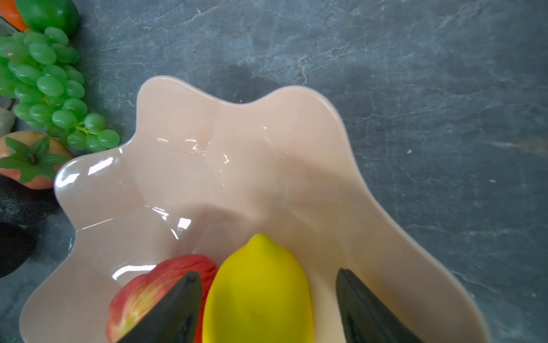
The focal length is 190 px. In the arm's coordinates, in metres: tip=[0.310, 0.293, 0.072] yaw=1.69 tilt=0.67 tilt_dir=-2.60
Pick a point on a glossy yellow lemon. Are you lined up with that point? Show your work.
Glossy yellow lemon: pixel (257, 303)
Spot straight below the gripper: (267, 276)
Offset right in the image ≈ -0.003 m
Offset up in the image ≈ -0.010 m
Image right, in the arm's axes = (cos(yaw), sin(yaw)) = (cos(1.69), sin(1.69)) = (-0.119, 0.993)
Image up, in the arm's axes = (-sin(yaw), cos(yaw)) = (-0.993, -0.119)
Move = offset right × image right + offset up × image up = -0.003 × (-0.119, 0.993) + (-0.010) × (-0.993, -0.119) = (0.010, -0.002) m
Goal = tip + move = (0.310, 0.293) + (0.010, -0.002) = (0.320, 0.291) m
Length of the move = √(0.010² + (-0.002)²) = 0.010 m
Lined up (within 0.02 m)? 0.010 < 0.02, so yes
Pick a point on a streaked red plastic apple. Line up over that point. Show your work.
Streaked red plastic apple: pixel (147, 288)
Spot straight below the gripper: (267, 276)
Offset right in the image ≈ -0.064 m
Offset up in the image ≈ -0.008 m
Image right, in the arm's axes = (cos(yaw), sin(yaw)) = (cos(1.69), sin(1.69)) = (-0.119, 0.993)
Image up, in the arm's axes = (-sin(yaw), cos(yaw)) = (-0.993, -0.119)
Move = offset right × image right + offset up × image up = -0.064 × (-0.119, 0.993) + (-0.008) × (-0.993, -0.119) = (0.016, -0.063) m
Goal = tip + move = (0.310, 0.293) + (0.016, -0.063) = (0.326, 0.230) m
Length of the move = √(0.016² + (-0.063)²) = 0.065 m
Already lined up (within 0.02 m)? 0.065 ≥ 0.02, so no
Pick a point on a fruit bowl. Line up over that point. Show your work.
Fruit bowl: pixel (221, 172)
Spot straight below the gripper: (267, 276)
Offset right in the image ≈ -0.048 m
Offset up in the image ≈ 0.056 m
Image right, in the arm's axes = (cos(yaw), sin(yaw)) = (cos(1.69), sin(1.69)) = (-0.119, 0.993)
Image up, in the arm's axes = (-sin(yaw), cos(yaw)) = (-0.993, -0.119)
Move = offset right × image right + offset up × image up = -0.048 × (-0.119, 0.993) + 0.056 × (-0.993, -0.119) = (-0.050, -0.054) m
Goal = tip + move = (0.310, 0.293) + (-0.050, -0.054) = (0.260, 0.239) m
Length of the move = √((-0.050)² + (-0.054)²) = 0.074 m
Already lined up (within 0.02 m)? 0.074 ≥ 0.02, so no
